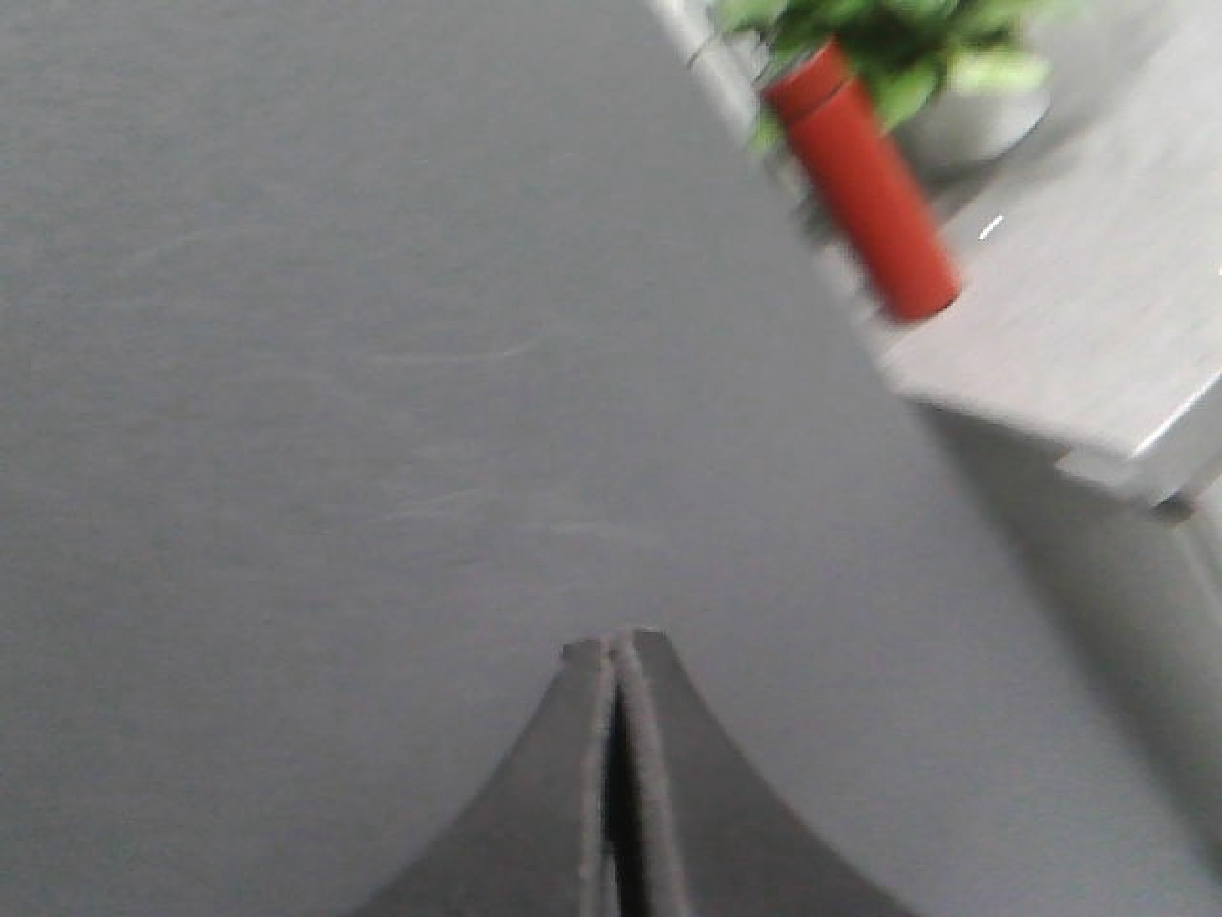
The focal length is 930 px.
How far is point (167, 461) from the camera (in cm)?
16.9
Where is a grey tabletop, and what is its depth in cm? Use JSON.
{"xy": [1089, 325], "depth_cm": 60.4}
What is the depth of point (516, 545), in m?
0.21
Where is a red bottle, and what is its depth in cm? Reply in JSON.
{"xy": [867, 184], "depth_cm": 67.7}
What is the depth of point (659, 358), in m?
0.26
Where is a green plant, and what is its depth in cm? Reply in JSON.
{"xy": [900, 37], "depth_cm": 76.9}
